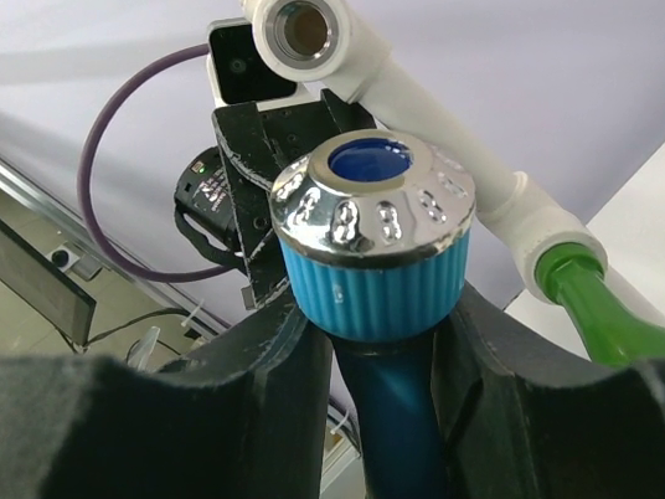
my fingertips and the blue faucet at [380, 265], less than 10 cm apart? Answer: Yes.
